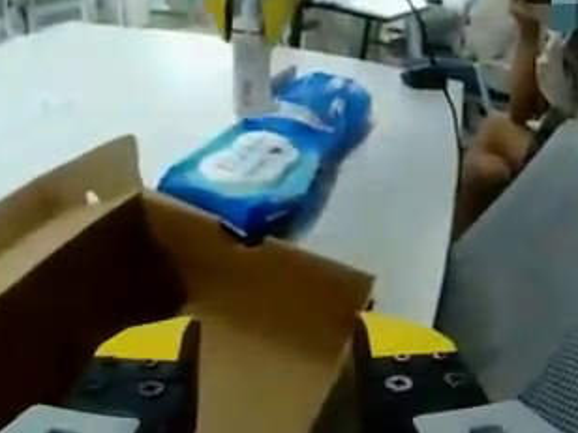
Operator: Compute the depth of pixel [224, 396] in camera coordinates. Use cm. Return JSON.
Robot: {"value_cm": 23}
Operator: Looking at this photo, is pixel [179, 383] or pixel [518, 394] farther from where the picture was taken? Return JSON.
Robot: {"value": "pixel [518, 394]"}
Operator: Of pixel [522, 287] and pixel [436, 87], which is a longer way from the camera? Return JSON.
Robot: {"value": "pixel [436, 87]"}
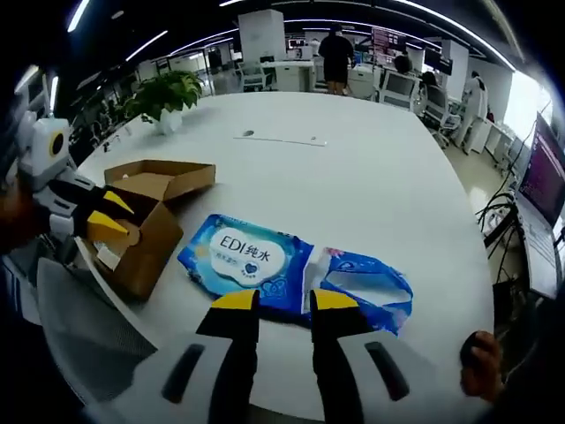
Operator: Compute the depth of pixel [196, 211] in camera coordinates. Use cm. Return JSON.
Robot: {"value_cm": 36}
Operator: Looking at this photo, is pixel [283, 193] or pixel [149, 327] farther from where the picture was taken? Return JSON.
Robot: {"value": "pixel [283, 193]"}
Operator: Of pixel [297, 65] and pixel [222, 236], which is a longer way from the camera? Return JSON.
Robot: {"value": "pixel [297, 65]"}
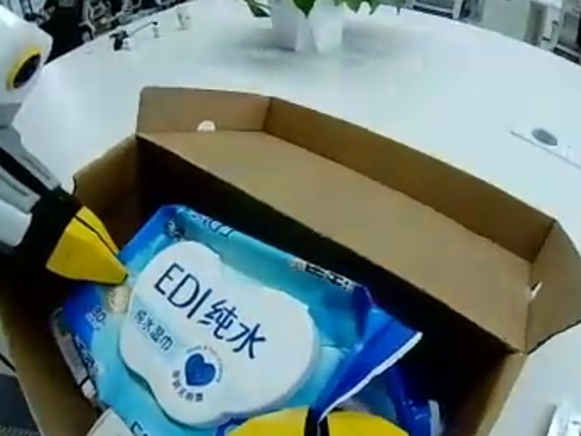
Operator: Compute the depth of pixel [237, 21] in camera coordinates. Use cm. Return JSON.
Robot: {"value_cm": 94}
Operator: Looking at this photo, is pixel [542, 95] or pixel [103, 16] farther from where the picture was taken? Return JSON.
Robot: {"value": "pixel [103, 16]"}
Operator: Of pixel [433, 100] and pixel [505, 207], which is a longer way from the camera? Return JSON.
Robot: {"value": "pixel [433, 100]"}
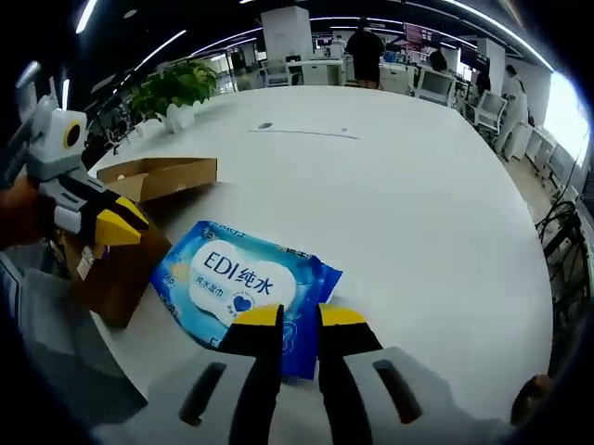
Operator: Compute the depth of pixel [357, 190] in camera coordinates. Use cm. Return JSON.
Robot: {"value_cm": 28}
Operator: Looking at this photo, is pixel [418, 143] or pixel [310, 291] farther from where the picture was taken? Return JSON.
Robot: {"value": "pixel [418, 143]"}
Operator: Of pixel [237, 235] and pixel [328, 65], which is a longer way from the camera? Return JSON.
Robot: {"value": "pixel [328, 65]"}
